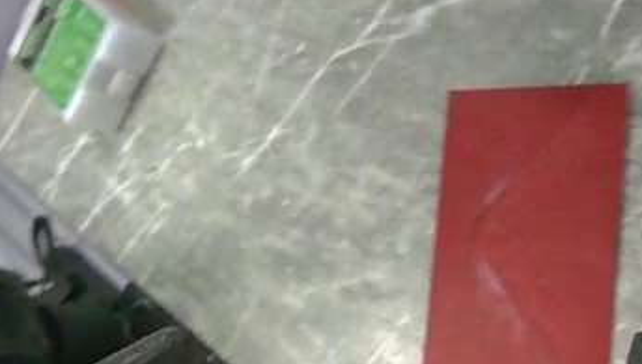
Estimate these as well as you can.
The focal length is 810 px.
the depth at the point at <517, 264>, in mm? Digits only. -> 433
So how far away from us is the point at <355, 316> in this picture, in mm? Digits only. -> 499
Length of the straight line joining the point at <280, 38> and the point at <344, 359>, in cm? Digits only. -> 22.0
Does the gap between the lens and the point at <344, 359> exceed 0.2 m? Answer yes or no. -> Yes
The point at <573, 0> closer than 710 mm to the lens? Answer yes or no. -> Yes
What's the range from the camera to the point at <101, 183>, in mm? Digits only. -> 667
